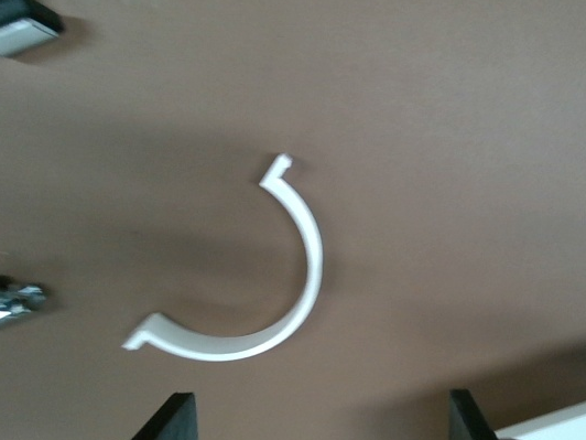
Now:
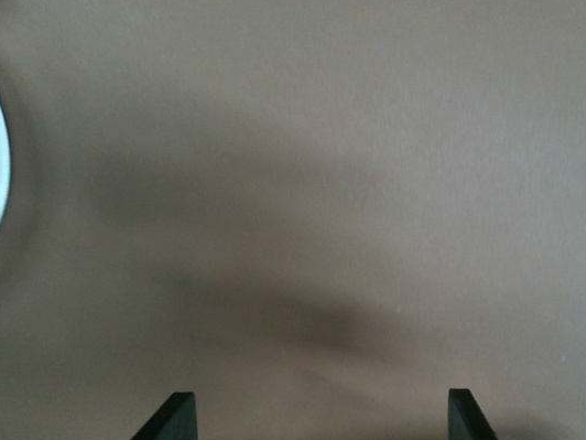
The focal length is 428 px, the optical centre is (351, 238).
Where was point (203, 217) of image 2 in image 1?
[422, 256]
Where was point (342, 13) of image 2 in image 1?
[484, 131]
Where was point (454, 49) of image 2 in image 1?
[548, 135]
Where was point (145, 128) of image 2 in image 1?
[386, 215]
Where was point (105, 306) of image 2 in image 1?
[373, 315]
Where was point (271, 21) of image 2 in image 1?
[447, 144]
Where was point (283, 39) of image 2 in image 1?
[454, 152]
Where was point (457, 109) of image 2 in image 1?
[554, 167]
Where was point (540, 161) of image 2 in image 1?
out of view
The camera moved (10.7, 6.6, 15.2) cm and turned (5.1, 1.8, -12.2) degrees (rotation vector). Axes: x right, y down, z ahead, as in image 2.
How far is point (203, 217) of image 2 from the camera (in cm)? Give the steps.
In image 1: (422, 256)
Lens distortion: small
With the camera's turn undone = (422, 256) rotated by (-5.1, -1.8, 12.2) degrees = (399, 307)
Shift in x = 399 - 203 = 196 px
Pixels from centre = 399 - 351 = 48 px
Depth = (focal length * move right - pixels from centre * move ahead) / shift = (428 * 10.7 - 48 * 15.2) / 196 = (4579.6 - 729.6) / 196 = 3850 / 196 = 19.6 cm
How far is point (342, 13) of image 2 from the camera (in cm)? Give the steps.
In image 1: (484, 131)
Lens distortion: small
With the camera's turn undone = (484, 131) rotated by (-5.1, -1.8, 12.2) degrees = (483, 199)
Shift in y = 199 - 13 = 186 px
Pixels from centre = 199 - 238 = -39 px
Depth = (focal length * move down - pixels from centre * move ahead) / shift = (428 * 6.6 - (-39) * 15.2) / 186 = (2824.8 - (-592.8)) / 186 = 3417.6 / 186 = 18.4 cm
